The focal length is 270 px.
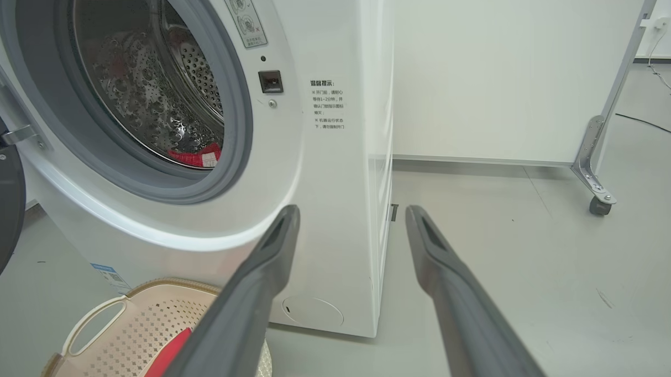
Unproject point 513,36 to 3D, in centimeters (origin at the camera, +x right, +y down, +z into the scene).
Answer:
(41.0, -35.3, 60.6)

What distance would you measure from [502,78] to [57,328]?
3.772ft

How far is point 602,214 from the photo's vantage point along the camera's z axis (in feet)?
2.23

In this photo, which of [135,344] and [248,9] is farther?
[135,344]

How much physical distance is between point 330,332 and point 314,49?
0.43m

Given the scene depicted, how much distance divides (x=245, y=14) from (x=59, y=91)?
0.30 m

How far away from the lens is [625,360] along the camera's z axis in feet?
1.34

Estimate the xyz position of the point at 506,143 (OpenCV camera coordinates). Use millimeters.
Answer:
(494, -130, 772)

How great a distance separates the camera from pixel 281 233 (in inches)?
3.39

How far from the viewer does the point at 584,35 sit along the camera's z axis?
22.31 inches

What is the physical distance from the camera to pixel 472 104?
0.73 metres

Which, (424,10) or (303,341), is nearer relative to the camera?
(303,341)

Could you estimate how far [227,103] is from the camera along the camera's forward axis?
0.27 m

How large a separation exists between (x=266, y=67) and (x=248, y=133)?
73 mm

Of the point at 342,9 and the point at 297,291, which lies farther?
the point at 297,291

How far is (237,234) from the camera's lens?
1.241 feet

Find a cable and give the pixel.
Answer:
(662, 128)

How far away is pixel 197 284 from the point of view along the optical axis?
1.443ft
